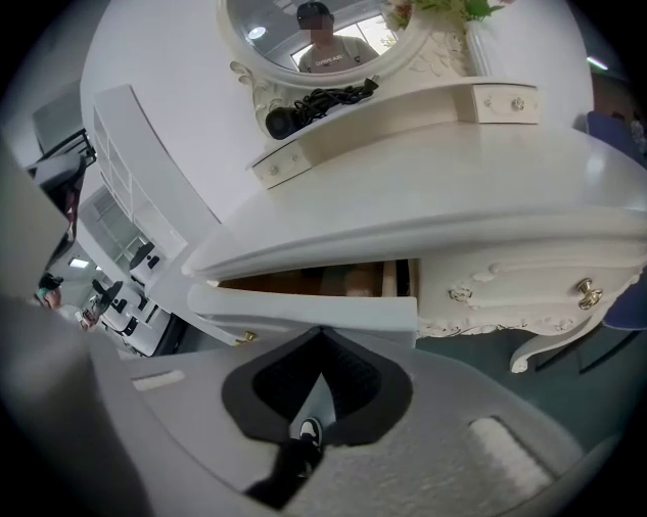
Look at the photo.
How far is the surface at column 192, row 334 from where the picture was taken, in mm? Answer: 1328
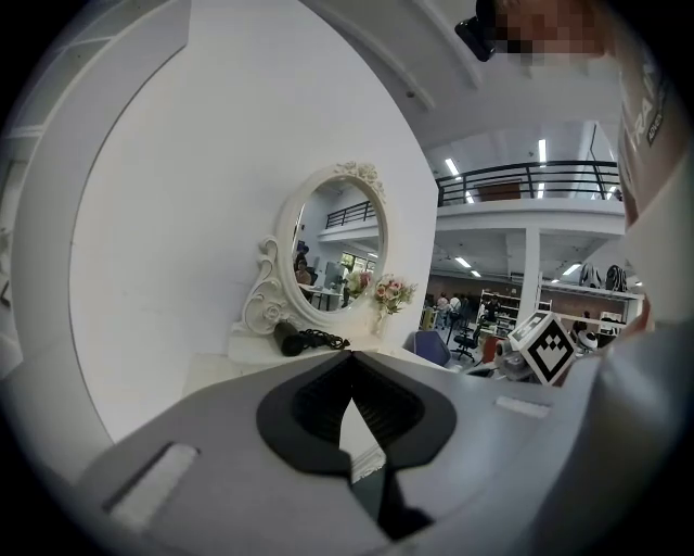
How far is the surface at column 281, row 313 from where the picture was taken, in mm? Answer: 509
